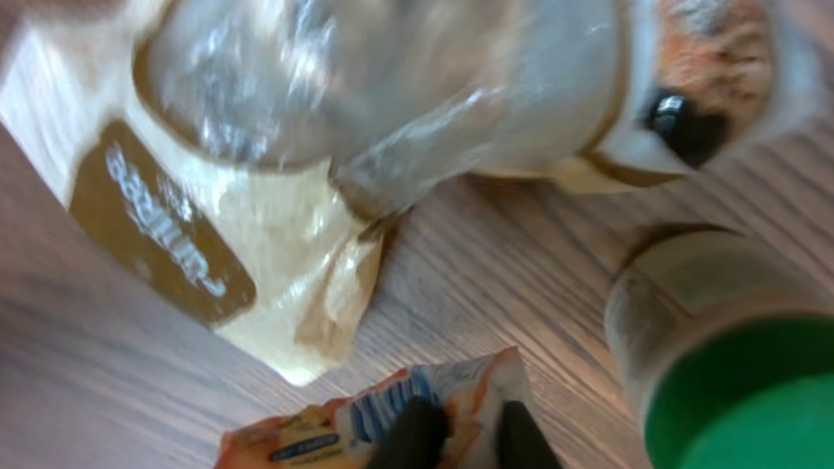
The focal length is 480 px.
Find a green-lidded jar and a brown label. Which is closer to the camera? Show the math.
Green-lidded jar: pixel (783, 407), depth ≈ 10.1 cm
Brown label: pixel (134, 211), depth ≈ 15.3 cm
Depths: 10.1 < 15.3
Closer to the camera: green-lidded jar
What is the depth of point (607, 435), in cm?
21.5
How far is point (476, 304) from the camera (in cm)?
19.3
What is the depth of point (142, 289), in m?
0.201
